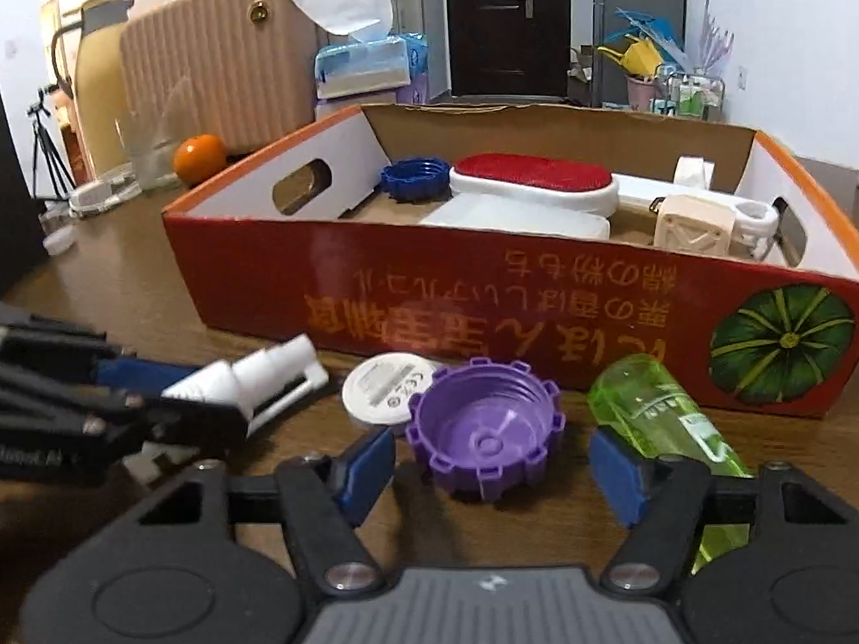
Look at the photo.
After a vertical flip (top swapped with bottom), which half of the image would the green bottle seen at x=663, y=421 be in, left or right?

right

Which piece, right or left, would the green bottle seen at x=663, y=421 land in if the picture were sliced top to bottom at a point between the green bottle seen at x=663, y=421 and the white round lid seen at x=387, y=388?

right

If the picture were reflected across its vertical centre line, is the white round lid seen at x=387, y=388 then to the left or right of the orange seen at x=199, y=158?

left

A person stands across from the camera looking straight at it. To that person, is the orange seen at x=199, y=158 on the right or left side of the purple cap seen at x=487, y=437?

right

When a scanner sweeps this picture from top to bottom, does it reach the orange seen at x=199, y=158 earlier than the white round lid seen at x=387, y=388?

yes

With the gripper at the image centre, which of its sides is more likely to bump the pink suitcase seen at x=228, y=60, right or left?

left

